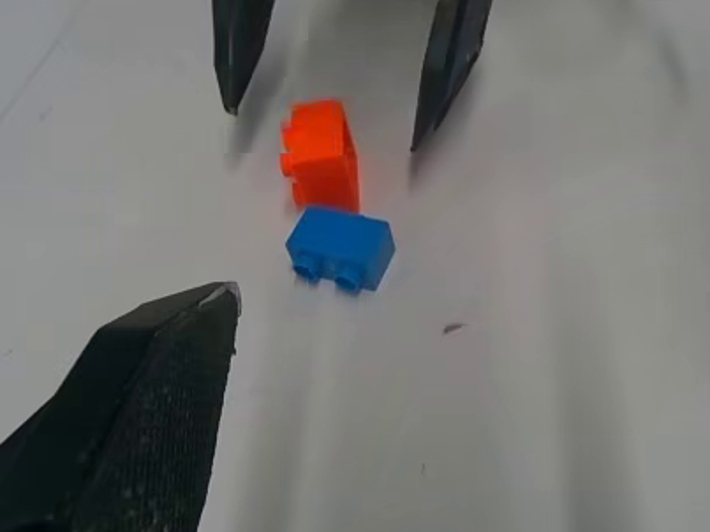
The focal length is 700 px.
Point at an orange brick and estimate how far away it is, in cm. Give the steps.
Pixel: (321, 159)
Edges: (319, 101), (319, 205)
Size in pixels = 205 − 101 = 104 px
Real size ≈ 3.7 cm
Depth = focal length × real size / size in pixels = 700 × 3.7 / 104 = 24.9 cm
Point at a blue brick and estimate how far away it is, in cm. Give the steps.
Pixel: (337, 245)
Edges: (290, 237), (387, 261)
Size in pixels = √((387 − 290)² + (261 − 237)²) = 100 px
Real size ≈ 3.4 cm
Depth = focal length × real size / size in pixels = 700 × 3.4 / 100 = 23.8 cm
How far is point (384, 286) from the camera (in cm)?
23.4
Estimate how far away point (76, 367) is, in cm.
7.2
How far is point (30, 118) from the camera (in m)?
0.318
